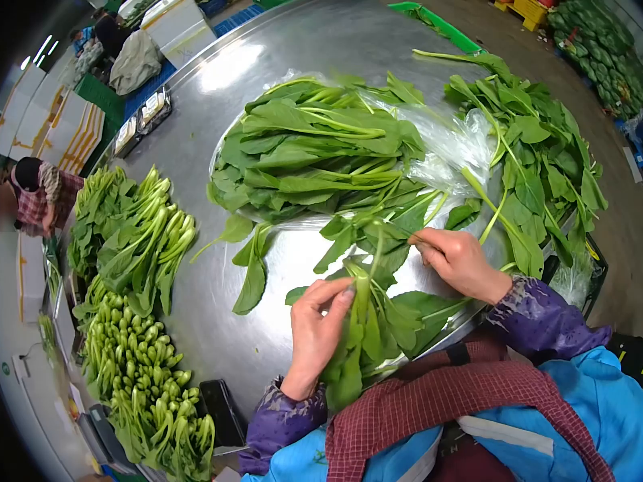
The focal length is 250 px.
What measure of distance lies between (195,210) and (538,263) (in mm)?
738

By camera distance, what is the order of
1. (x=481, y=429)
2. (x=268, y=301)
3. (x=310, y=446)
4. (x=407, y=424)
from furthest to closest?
(x=268, y=301) > (x=310, y=446) > (x=407, y=424) > (x=481, y=429)

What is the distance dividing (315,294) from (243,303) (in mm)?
248

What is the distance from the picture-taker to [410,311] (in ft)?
1.306

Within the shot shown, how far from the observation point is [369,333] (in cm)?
30.7

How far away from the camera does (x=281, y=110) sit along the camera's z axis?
0.326m

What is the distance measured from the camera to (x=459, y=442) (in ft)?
0.436

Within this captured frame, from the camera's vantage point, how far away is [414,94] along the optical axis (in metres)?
0.456

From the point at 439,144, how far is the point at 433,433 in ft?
1.407

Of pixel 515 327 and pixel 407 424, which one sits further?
pixel 515 327

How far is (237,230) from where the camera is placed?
484 mm

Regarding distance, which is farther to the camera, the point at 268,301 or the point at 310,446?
the point at 268,301

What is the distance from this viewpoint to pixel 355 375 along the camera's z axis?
328 millimetres

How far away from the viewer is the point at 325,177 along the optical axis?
36.2 centimetres

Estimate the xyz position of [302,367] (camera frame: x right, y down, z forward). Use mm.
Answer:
(-23, 139, 249)

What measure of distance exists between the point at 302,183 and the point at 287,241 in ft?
0.525

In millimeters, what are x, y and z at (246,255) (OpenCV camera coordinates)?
(-143, 26, 455)

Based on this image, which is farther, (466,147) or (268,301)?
(268,301)

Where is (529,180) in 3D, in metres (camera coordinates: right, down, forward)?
(0.406, -0.124, 0.350)

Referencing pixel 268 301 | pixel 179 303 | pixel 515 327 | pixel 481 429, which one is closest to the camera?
pixel 481 429

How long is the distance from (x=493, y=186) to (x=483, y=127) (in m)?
0.126

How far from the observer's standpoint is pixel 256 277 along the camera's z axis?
0.457 meters

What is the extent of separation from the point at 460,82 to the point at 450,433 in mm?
581
